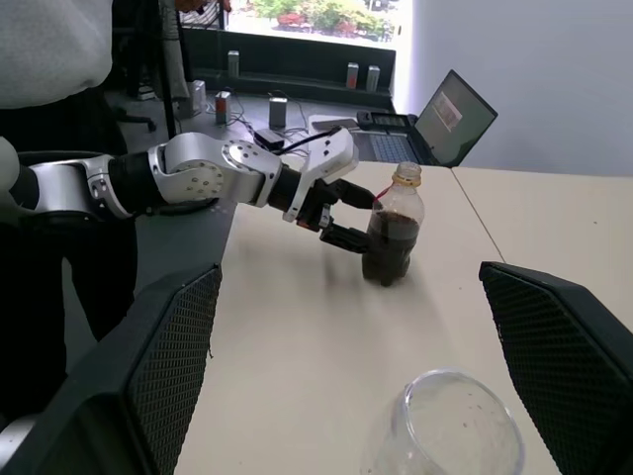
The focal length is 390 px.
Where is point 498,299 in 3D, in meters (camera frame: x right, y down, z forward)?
(0.045, 0.016, 0.095)

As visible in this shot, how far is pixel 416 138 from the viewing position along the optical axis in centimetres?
104.0

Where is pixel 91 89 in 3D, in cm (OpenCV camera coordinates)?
(-32.2, -21.2, 56.8)

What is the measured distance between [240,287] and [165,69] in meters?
1.13

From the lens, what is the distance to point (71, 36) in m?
0.43

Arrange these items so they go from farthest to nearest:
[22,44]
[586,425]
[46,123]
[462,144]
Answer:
1. [462,144]
2. [46,123]
3. [22,44]
4. [586,425]

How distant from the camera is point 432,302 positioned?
0.46 meters

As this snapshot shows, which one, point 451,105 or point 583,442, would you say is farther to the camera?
point 451,105

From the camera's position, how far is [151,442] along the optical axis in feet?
0.20

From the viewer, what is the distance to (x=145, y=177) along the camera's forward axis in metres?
0.37

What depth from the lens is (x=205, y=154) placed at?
37.2cm

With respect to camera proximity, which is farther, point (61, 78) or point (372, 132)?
point (372, 132)

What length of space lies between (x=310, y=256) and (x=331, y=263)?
29 millimetres

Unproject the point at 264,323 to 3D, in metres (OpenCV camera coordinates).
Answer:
(-0.051, 0.094, 0.419)

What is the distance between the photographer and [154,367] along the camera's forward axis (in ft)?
0.21

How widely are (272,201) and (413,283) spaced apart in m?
0.20

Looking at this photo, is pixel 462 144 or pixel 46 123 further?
pixel 462 144

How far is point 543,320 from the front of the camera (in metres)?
0.08

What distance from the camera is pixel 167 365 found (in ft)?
0.23

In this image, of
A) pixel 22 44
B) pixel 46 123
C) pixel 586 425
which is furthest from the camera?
pixel 46 123

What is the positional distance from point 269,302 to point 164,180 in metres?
0.17

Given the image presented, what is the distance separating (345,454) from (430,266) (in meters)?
0.26
